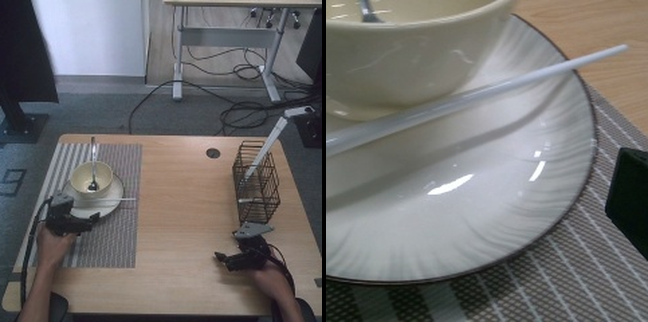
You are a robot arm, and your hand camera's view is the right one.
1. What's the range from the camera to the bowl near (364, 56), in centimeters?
Around 8.2 cm.
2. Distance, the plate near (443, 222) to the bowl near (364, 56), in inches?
Around 2.8 in.
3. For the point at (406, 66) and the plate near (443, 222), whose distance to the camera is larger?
The plate near (443, 222).
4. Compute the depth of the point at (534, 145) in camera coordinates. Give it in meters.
Around 0.152 m.
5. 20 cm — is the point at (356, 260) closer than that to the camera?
Yes.
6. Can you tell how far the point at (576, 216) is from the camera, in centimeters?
Around 14.7 cm.
